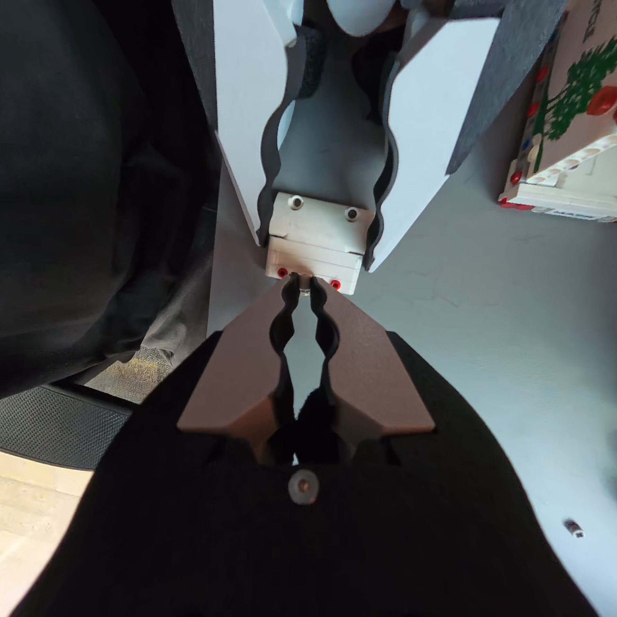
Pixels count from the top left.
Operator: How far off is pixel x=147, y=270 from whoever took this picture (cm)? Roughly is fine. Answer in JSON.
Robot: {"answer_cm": 26}
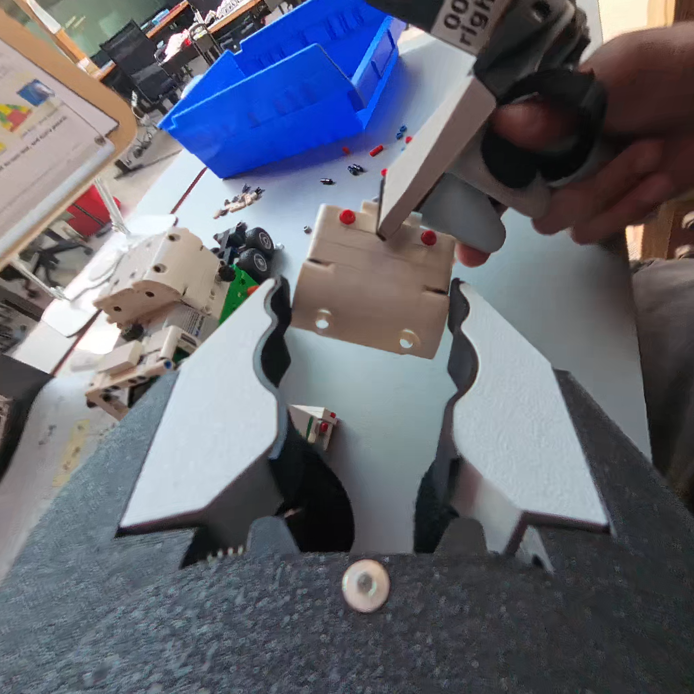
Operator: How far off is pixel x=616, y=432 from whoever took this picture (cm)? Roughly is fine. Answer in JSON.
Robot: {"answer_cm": 7}
